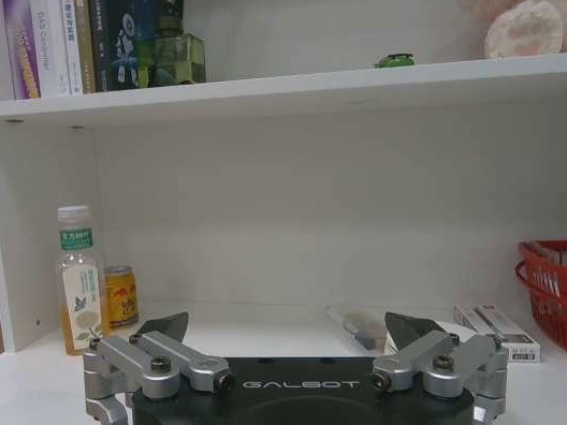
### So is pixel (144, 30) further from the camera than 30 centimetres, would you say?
yes

